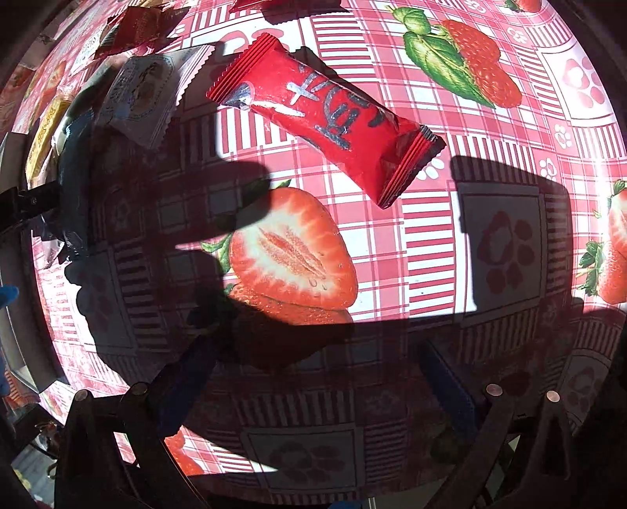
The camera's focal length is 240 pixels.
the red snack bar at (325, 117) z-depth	79 mm.
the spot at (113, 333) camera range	116 mm.
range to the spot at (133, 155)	97 mm.
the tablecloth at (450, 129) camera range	92 mm.
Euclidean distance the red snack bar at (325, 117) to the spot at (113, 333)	175 mm.
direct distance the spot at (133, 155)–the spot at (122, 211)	33 mm.
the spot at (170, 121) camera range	94 mm.
